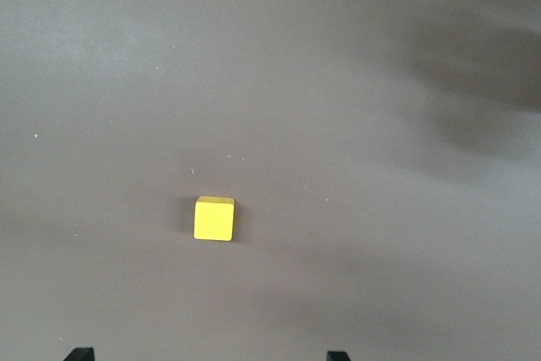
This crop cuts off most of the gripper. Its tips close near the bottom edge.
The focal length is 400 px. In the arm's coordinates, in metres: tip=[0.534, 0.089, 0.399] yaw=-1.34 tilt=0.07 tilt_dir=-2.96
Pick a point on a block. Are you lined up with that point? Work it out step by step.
Block: pixel (215, 219)
Spot straight below the gripper: (230, 211)
Gap right in the image: about -0.020 m
Gap up in the image: about -0.010 m
Image right, in the arm's axes = (cos(yaw), sin(yaw)) = (cos(-1.34), sin(-1.34)) = (0.229, -0.973)
Image up, in the arm's axes = (-sin(yaw), cos(yaw)) = (0.973, 0.229)
Move = gap right * image right + gap up * image up = -0.020 * (0.229, -0.973) + (-0.010) * (0.973, 0.229) = (-0.014, 0.017) m
Target = tip + move = (0.534, 0.089) + (-0.014, 0.017) = (0.520, 0.106) m
Distance to move = sqrt((-0.014)^2 + 0.017^2) = 0.022 m
Lined up (within 0.02 m)? 0.022 >= 0.02, so no
